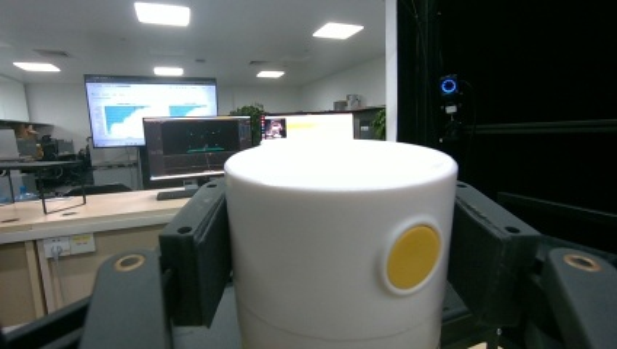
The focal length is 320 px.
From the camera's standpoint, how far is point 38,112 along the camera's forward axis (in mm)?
4503

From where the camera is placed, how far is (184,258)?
68mm

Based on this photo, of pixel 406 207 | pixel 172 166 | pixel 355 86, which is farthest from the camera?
pixel 355 86

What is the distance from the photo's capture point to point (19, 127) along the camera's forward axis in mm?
4151

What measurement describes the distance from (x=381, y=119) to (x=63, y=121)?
4.64 meters

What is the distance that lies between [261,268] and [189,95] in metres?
4.18

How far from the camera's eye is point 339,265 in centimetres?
6.1

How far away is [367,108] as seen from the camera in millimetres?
4904

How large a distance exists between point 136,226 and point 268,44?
3.73 m

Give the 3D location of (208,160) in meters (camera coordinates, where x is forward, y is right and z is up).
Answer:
(1.699, -0.531, 0.080)

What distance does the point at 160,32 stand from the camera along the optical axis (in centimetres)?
382.3

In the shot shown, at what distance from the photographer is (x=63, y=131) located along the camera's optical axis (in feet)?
15.16

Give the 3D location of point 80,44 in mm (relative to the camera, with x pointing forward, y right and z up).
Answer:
(3916, -2835, 1641)

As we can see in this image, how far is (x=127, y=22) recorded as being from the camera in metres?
3.51

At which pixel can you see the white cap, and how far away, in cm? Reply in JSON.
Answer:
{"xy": [338, 240], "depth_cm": 5.9}

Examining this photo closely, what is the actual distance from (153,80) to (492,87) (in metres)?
3.64

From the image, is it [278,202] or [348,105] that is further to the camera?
[348,105]

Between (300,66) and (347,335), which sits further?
(300,66)
